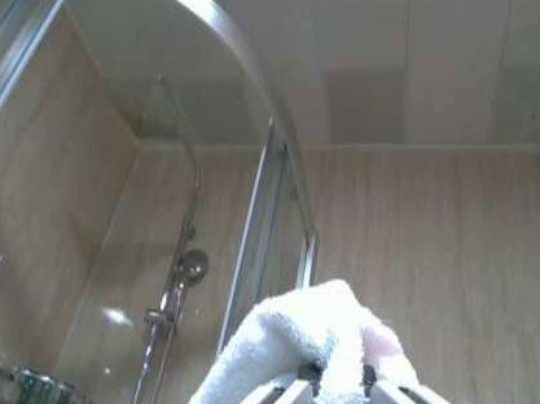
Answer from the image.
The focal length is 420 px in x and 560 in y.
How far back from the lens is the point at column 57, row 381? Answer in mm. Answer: 1391 millimeters
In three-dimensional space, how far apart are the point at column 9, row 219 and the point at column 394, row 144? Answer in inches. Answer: 51.5 inches
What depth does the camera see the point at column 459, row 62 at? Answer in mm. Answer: 1367 millimeters
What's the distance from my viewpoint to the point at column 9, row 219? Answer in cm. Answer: 135.8 centimeters
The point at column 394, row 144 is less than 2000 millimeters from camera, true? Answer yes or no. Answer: yes
